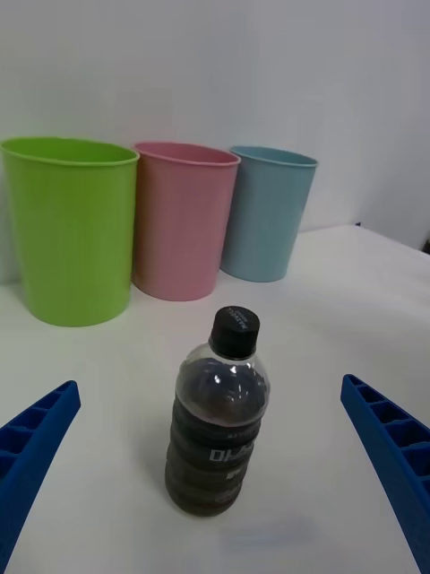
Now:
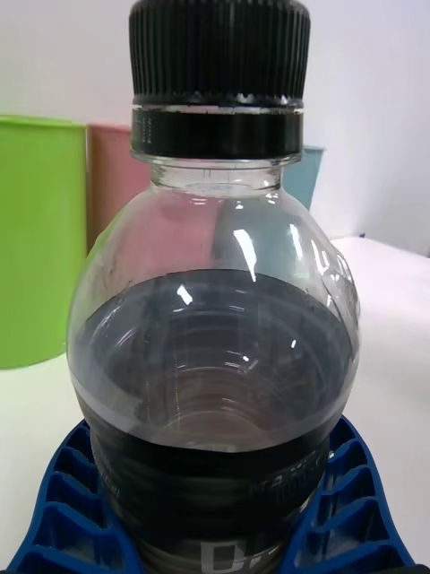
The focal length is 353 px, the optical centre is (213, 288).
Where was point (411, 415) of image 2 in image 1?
[359, 372]
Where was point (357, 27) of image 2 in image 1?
[358, 46]
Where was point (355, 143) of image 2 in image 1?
[352, 145]
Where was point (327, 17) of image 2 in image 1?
[331, 40]
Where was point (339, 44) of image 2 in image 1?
[340, 62]
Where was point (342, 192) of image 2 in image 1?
[339, 187]
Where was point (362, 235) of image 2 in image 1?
[358, 224]
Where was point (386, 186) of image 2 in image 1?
[381, 181]
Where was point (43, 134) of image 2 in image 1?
[112, 171]
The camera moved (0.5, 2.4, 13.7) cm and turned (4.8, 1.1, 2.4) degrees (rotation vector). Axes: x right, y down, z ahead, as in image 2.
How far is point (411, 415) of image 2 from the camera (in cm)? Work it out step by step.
Match in image 1: (359, 372)
Lens distortion: small
With the camera's turn undone = (359, 372) rotated by (-4.8, -1.1, -2.4) degrees = (358, 397)
Shift in x = 358 - 411 = -53 px
Pixels from centre = 358 - 213 = 145 px
Depth = (focal length * move right - pixels from centre * move ahead) / shift = (353 * 0.5 - 145 * 13.7) / (-53) = (176.5 - 1986.5) / (-53) = -1810 / (-53) = 34.2 cm
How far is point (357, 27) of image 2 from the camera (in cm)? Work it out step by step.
Match in image 1: (358, 46)
Lens distortion: small
With the camera's turn undone = (358, 46) rotated by (-4.8, -1.1, -2.4) degrees = (334, 83)
Shift in y = 83 - 27 = 56 px
Pixels from centre = 83 - 288 = -205 px
Depth = (focal length * move down - pixels from centre * move ahead) / shift = (353 * 2.4 - (-205) * 13.7) / 56 = (847.2 - (-2808.5)) / 56 = 3655.7 / 56 = 65.3 cm
